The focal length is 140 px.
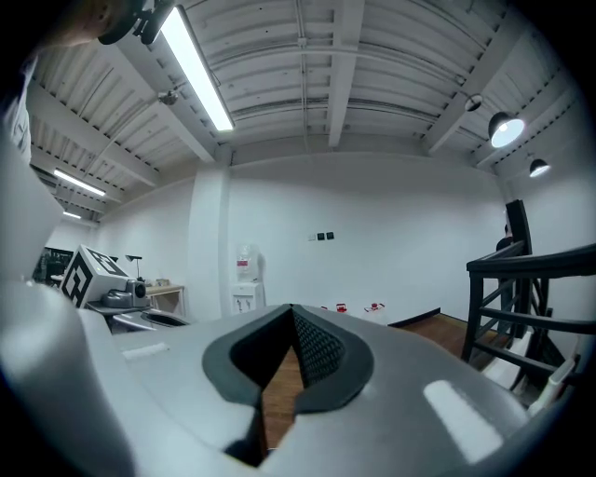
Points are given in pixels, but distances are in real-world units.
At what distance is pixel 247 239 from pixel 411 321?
8.595 ft

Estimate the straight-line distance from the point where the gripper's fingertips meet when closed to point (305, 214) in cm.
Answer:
178.5

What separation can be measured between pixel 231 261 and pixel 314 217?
1283mm

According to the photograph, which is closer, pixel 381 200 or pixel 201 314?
pixel 201 314

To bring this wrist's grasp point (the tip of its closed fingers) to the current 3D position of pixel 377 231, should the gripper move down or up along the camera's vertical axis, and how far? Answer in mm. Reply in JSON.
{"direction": "up", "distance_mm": 105}

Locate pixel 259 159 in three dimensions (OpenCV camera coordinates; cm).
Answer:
(-53.8, -117.5, 200.0)

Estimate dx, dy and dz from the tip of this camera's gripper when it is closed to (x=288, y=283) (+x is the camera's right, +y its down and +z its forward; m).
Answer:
(-0.067, 0.563, 1.627)

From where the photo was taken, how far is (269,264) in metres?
1.796

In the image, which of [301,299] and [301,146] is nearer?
[301,299]

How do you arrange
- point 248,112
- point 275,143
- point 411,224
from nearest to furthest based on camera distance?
point 248,112, point 411,224, point 275,143

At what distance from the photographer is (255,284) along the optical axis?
154.1cm

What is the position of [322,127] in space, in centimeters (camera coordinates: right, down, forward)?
(43.4, -164.0, 180.1)

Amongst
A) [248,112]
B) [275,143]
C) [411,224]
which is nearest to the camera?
[248,112]

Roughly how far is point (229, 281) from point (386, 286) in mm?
2115

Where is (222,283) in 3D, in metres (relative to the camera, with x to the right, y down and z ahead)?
(-0.916, 0.616, 1.627)

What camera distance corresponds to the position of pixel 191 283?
1590 millimetres

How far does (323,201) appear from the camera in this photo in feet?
6.087

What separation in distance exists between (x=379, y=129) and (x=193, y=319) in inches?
156.39

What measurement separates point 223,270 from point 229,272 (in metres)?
0.118

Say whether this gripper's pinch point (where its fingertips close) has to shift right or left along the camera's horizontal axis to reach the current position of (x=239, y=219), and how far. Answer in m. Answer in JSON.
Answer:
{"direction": "left", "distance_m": 0.764}

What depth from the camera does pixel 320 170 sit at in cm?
191.0

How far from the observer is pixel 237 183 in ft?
6.559

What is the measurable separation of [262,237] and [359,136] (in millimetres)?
2221

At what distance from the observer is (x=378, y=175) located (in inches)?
71.64

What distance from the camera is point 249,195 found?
77.14 inches

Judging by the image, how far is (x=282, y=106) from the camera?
4.643ft

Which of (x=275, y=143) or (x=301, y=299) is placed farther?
(x=275, y=143)
